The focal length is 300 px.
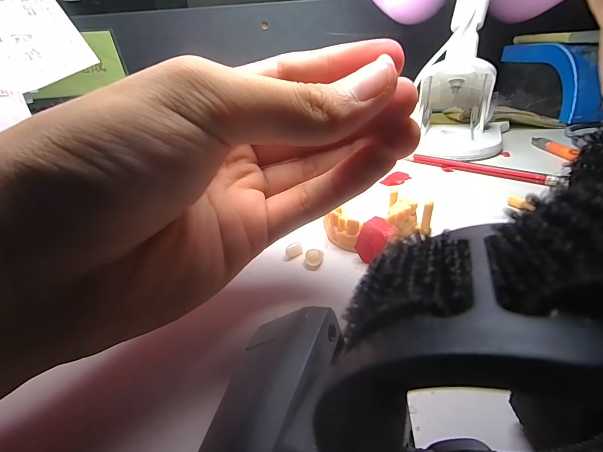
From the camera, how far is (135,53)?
0.468m

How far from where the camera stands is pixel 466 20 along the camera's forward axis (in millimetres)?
283

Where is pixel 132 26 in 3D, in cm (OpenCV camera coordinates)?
(-24.9, -29.6, 44.9)

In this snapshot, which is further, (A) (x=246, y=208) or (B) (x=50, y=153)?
(A) (x=246, y=208)

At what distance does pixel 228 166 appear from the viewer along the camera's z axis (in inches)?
5.06

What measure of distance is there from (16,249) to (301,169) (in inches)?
3.85

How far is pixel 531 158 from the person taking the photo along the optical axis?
292 mm

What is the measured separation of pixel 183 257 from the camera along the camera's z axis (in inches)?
3.86

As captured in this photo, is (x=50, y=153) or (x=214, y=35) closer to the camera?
(x=50, y=153)

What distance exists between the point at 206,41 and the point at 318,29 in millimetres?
175

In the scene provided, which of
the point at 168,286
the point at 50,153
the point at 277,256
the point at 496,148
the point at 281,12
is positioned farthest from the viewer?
the point at 281,12

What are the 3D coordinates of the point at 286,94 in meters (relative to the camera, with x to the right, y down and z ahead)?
(-0.005, -0.039, 0.089)

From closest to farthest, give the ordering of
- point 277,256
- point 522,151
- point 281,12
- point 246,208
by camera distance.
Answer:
point 246,208
point 277,256
point 522,151
point 281,12

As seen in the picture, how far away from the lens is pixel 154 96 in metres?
0.073

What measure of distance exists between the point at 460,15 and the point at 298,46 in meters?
0.262

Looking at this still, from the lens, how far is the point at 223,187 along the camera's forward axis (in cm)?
12.4

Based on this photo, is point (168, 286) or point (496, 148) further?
point (496, 148)

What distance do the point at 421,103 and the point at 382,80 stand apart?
259 mm

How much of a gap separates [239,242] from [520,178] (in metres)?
0.224

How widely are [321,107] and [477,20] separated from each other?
28.6cm

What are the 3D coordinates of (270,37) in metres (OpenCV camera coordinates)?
(-0.048, -0.294, 0.472)

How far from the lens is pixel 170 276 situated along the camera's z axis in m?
0.094

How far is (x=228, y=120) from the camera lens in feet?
0.267
